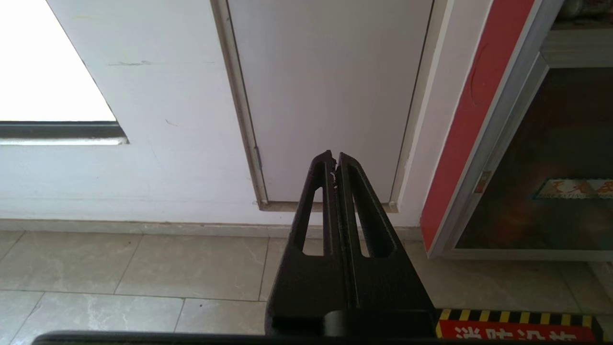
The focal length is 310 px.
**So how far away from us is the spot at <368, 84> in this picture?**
90.7 cm.

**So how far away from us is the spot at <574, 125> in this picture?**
71.9 cm.

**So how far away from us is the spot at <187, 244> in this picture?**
141.1 cm.

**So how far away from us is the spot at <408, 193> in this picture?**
117.1 cm.

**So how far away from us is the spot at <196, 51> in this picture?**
83.5 cm.

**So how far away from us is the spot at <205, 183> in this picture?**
120.2 cm.

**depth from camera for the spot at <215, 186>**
121.3 cm.

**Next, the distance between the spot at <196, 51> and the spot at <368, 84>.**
48.5 cm.

